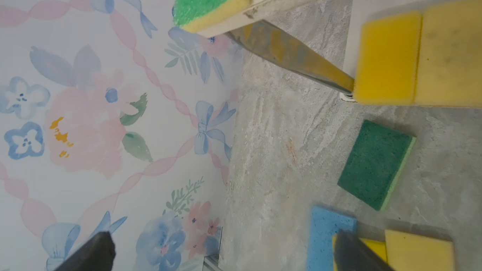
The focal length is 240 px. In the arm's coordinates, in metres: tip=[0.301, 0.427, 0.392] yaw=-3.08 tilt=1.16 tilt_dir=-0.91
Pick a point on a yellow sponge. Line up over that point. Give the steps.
Yellow sponge: at (461, 63)
Where the gripper would land: (449, 223)
Error right in the image ≈ 0.071 m
Error up in the image ≈ 0.155 m
Image right, in the arm's axes = (cos(yaw), sin(yaw)) = (cos(-3.08), sin(-3.08)) = (-0.998, -0.062)
Image up, in the arm's axes = (-sin(yaw), cos(yaw)) = (0.062, -0.998)
Move = error right × image right + error up × image up = 0.071 × (-0.998, -0.062) + 0.155 × (0.062, -0.998) = (-0.061, -0.159) m
Goal = tip + move = (0.301, 0.427) + (-0.061, -0.159) = (0.240, 0.268) m
Distance to move = √((-0.061)² + (-0.159)²) = 0.170 m
Lined up already (within 0.02 m)? 0.170 ≥ 0.02, so no
